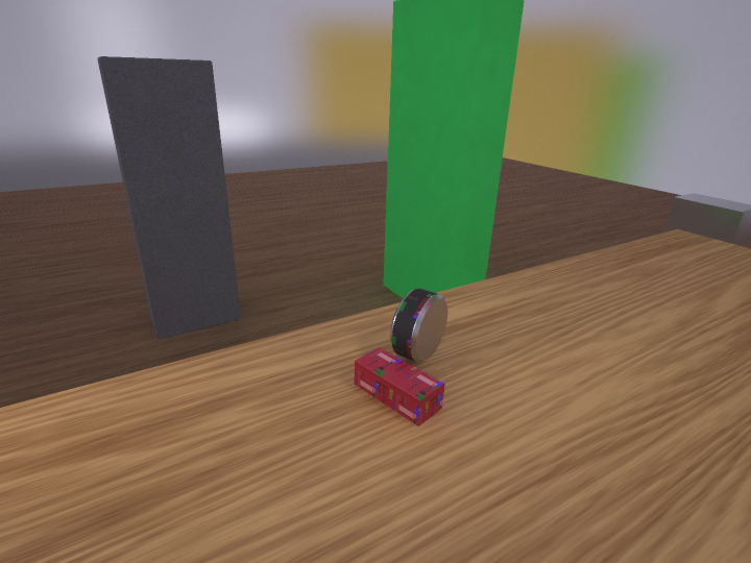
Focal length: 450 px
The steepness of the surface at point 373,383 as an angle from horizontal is 90 degrees.
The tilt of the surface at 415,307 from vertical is 58 degrees.
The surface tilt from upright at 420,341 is 0 degrees.
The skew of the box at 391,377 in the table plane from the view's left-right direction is 44 degrees.
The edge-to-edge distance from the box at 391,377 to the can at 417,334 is 1.6 centimetres.
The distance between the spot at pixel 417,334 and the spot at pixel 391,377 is 6.4 centimetres.
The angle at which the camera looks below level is 25 degrees.
